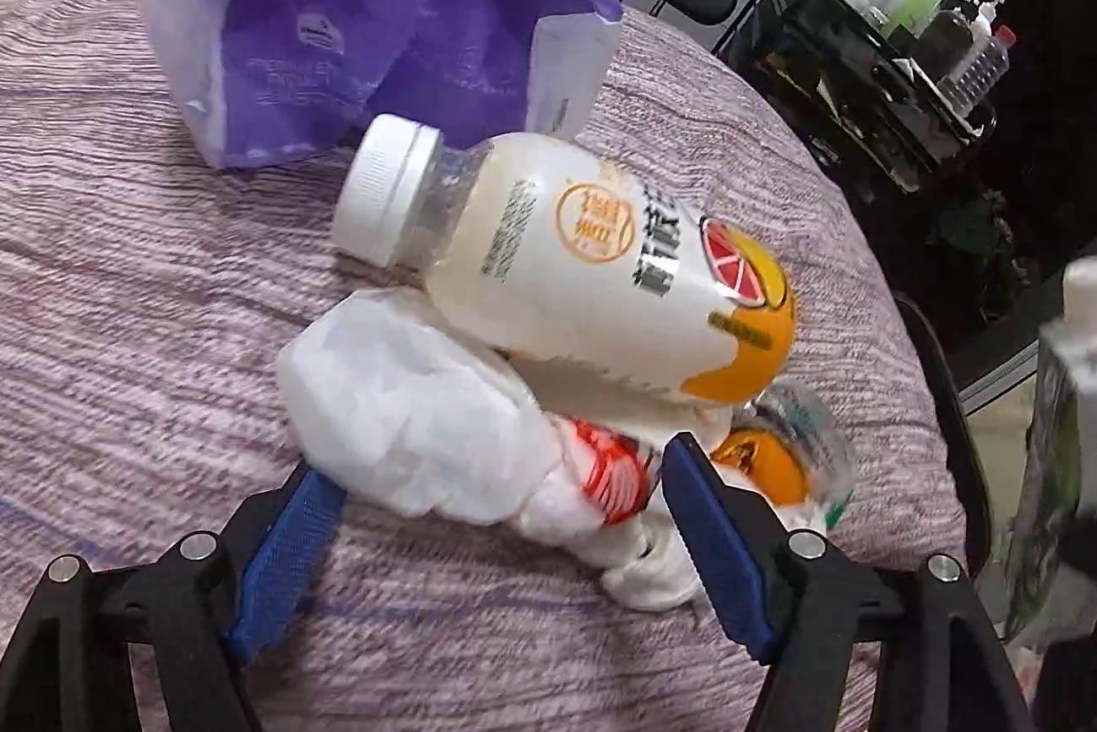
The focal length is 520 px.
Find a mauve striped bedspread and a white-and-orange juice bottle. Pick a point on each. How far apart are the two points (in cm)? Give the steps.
Mauve striped bedspread: at (63, 309), depth: about 10.9 cm
White-and-orange juice bottle: at (537, 245), depth: about 11.9 cm
Gap in the image plane: about 13.6 cm
Depth gap = 11.9 - 10.9 = 1.0 cm
Straight-line distance = sqrt(gap in the image plane^2 + depth gap^2) = sqrt(13.6^2 + 1.0^2) = 13.6 cm
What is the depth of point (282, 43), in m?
0.130
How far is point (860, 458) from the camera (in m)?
0.197
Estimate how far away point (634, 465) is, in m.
0.123
